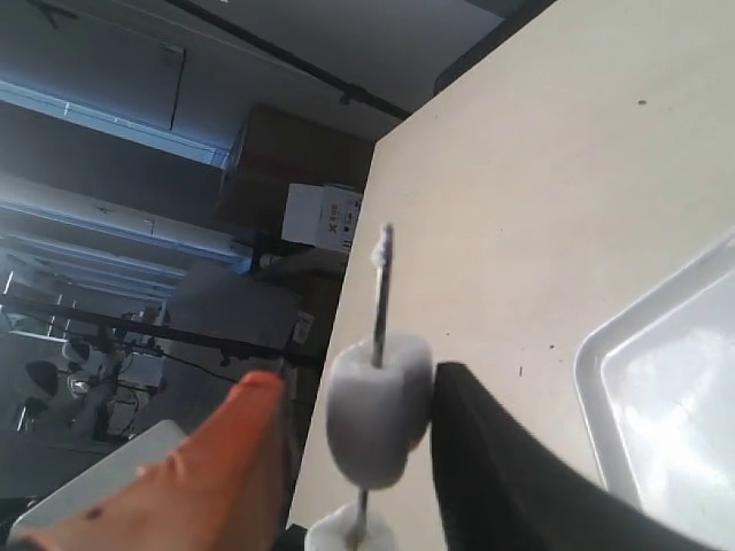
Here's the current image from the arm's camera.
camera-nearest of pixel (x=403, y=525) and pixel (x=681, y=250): pixel (x=681, y=250)
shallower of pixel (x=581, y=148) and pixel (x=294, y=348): pixel (x=581, y=148)
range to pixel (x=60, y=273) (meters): 4.940
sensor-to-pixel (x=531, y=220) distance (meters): 0.553
